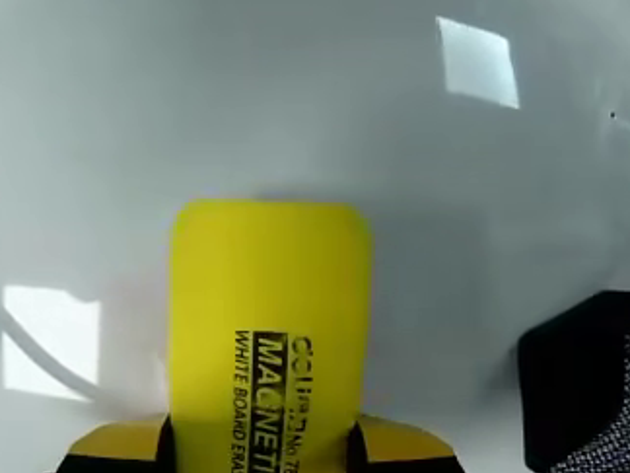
**please estimate depth for the eraser seen at 271,372**
3 inches

**Please tell me the depth of the surface at 349,160 as seen from the camera.**
6 inches

**Who's closer to the camera, the surface at 302,285 or the whiteboard seen at 214,22?**
The surface at 302,285

**What's the z-distance of the surface at 440,20 from the camera?**
7 inches

